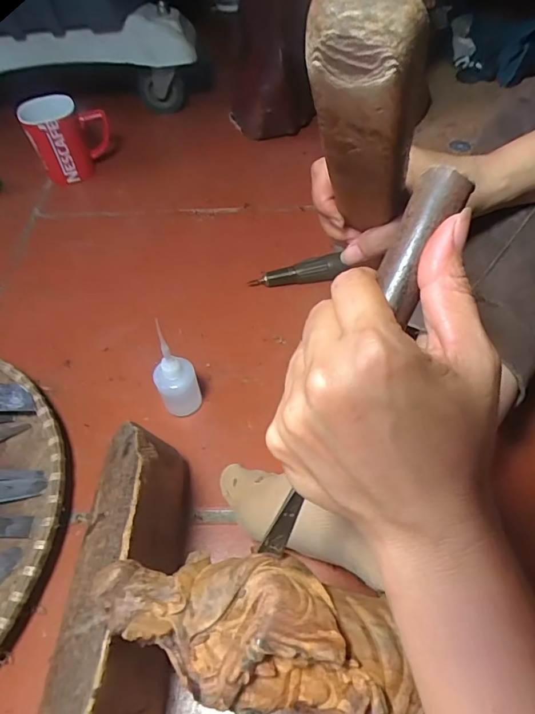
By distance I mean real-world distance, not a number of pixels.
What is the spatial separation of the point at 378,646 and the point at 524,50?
2.997 ft

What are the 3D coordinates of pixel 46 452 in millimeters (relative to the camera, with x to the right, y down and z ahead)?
(-194, 83, 399)

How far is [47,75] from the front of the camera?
725mm

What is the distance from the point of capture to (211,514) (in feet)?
1.274

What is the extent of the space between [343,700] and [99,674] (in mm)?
112

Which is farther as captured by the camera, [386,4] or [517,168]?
[517,168]

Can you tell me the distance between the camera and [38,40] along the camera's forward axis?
67.5 centimetres

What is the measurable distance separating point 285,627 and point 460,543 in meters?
0.082

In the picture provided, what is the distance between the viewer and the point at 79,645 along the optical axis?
0.234 m

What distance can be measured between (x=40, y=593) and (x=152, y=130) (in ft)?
2.317

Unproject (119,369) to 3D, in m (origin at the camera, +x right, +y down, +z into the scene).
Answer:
(-0.154, 0.013, 0.474)

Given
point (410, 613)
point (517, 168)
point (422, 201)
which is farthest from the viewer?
point (517, 168)

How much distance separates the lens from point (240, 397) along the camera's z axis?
1.479 ft

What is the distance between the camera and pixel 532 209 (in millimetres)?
335

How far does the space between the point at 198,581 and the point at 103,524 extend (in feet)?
0.316

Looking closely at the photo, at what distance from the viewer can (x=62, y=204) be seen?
65.1cm

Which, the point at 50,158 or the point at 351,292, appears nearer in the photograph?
the point at 351,292

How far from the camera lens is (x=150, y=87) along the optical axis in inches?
29.56

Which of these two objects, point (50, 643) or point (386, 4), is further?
point (50, 643)

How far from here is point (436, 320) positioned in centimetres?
17.7

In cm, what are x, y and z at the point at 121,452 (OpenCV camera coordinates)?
(-9.8, 6.4, 30.6)

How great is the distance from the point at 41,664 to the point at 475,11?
113.5 cm

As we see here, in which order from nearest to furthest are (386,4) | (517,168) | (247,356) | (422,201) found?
1. (386,4)
2. (422,201)
3. (517,168)
4. (247,356)
